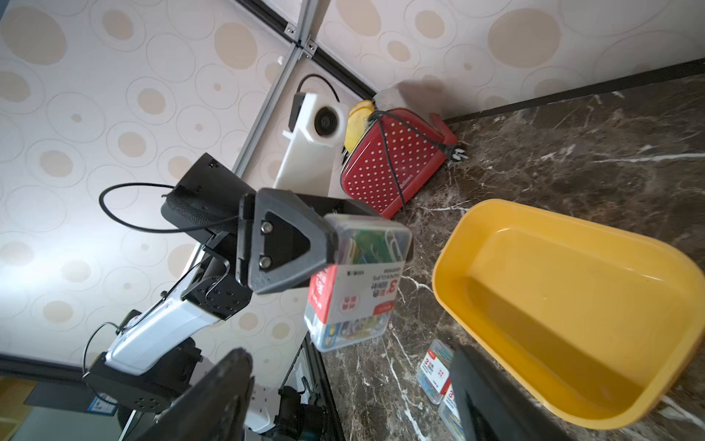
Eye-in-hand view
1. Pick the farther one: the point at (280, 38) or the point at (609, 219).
I think the point at (280, 38).
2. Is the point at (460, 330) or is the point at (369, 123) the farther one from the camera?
The point at (369, 123) is further away.
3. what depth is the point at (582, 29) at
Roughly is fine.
Roughly 338mm.
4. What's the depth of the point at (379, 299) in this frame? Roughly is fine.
146mm, roughly.
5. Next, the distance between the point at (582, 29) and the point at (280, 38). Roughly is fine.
About 647mm, straight-line.
